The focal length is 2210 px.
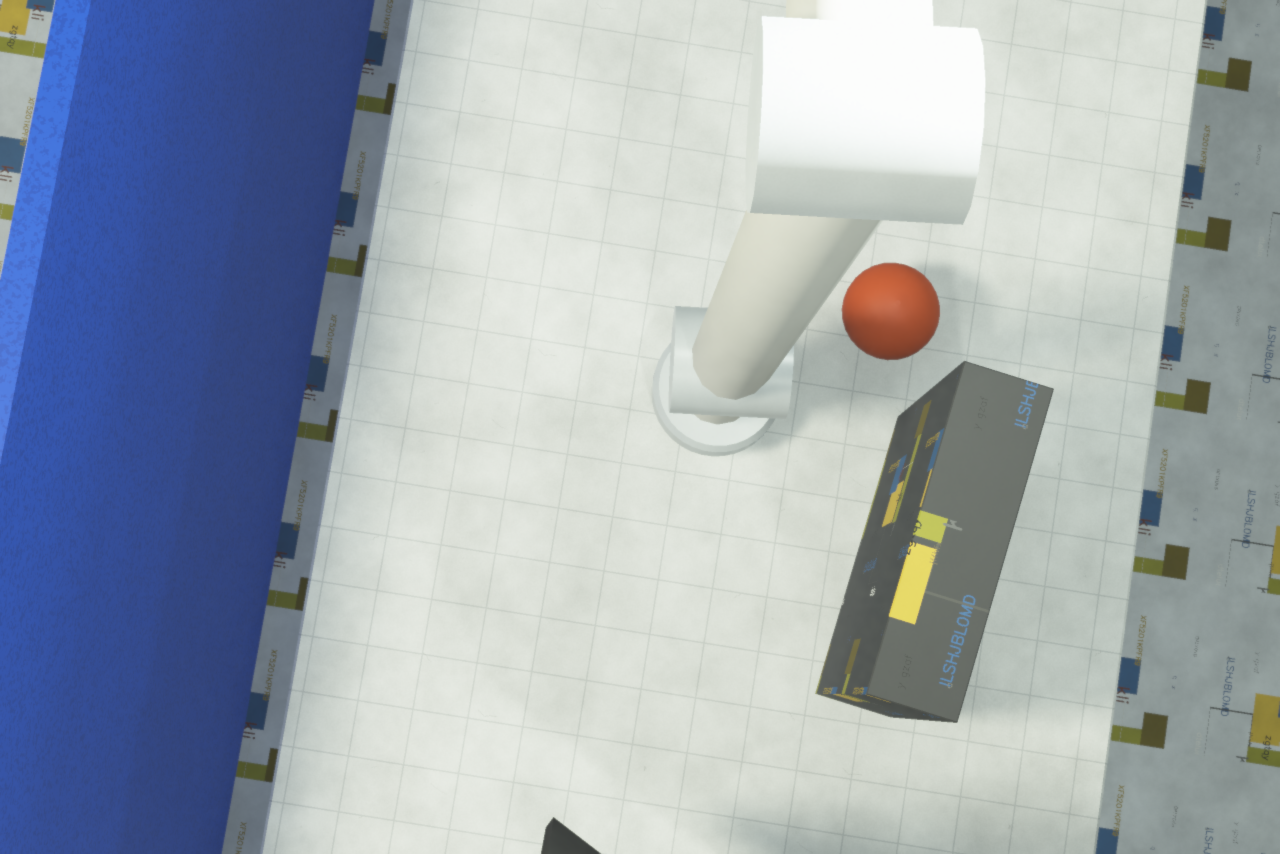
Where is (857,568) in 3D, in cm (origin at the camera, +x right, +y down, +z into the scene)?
(14.6, 9.5, 148.4)

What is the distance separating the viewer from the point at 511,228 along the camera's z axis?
1537 mm

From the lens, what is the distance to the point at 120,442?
152.9 cm

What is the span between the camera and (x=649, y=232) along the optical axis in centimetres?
153.9

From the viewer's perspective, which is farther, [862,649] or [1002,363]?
[1002,363]

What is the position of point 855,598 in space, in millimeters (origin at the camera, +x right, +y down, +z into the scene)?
(141, 112, 1441)

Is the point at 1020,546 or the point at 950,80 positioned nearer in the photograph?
the point at 950,80

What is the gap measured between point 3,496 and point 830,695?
539 mm

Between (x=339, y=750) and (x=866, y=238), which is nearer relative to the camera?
(x=866, y=238)

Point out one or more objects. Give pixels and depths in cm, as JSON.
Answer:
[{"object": "ball", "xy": [890, 311], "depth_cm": 147.1}]

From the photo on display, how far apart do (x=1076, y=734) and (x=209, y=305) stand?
0.761 metres

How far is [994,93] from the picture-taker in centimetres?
155.9

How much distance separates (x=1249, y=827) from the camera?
236.0cm

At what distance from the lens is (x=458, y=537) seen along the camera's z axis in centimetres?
151.0

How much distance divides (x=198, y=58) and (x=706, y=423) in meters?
0.455

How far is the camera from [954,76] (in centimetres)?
72.6

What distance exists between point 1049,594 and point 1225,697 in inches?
37.12

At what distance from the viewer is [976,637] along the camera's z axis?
1.250 m
